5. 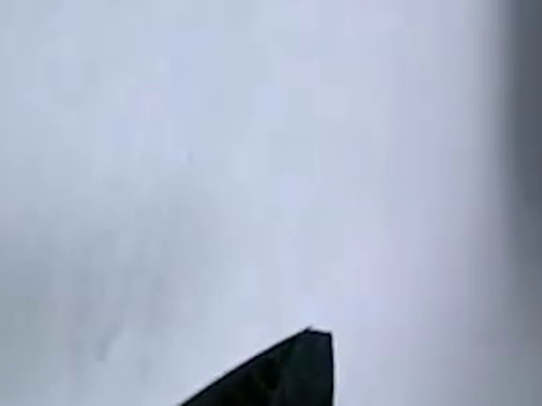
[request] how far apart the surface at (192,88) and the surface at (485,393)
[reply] approximately 12.7 cm
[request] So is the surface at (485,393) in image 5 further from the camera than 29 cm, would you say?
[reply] no
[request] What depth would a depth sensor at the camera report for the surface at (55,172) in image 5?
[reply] approximately 25.8 cm
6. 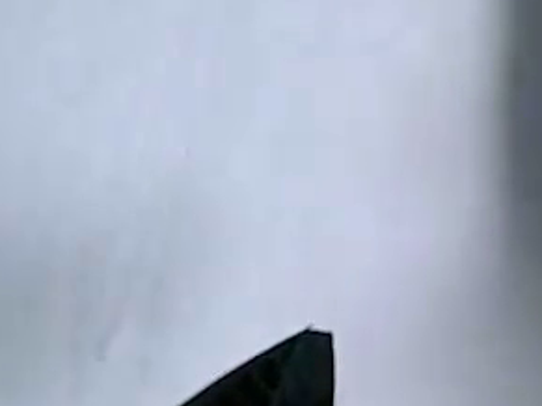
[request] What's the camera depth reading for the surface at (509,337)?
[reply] approximately 23.8 cm
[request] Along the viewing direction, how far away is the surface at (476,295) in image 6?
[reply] approximately 24.2 cm
